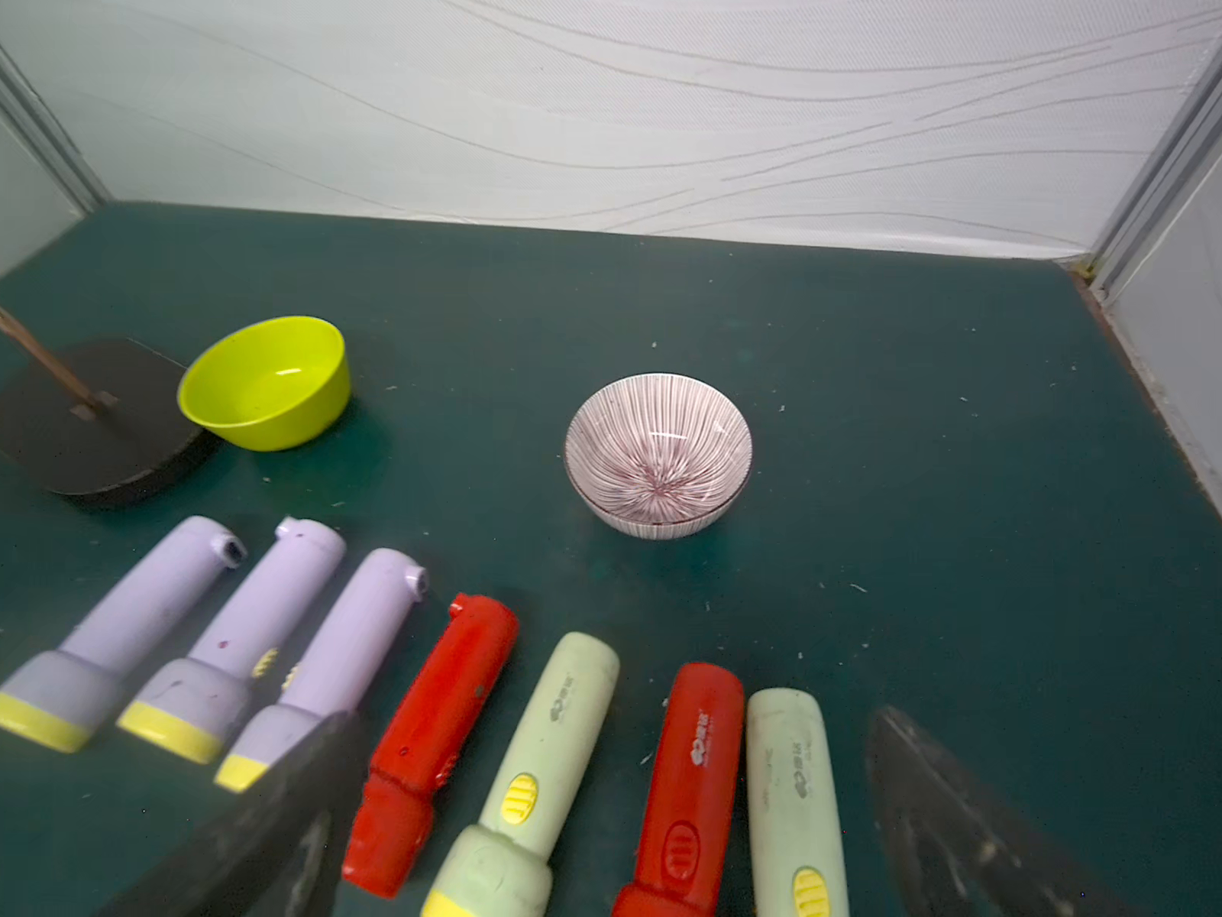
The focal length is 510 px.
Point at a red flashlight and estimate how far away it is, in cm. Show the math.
Pixel: (415, 759)
Endpoints: (388, 726), (457, 757)
Apparent span = sqrt((457 - 388)^2 + (757 - 726)^2) = 76 px
Physical span: about 3.5 cm
Depth = focal length * physical span / apparent span = 510 * 3.5 / 76 = 23.5 cm
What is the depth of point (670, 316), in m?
0.479
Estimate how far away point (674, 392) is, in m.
0.358
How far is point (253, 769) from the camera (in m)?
0.231
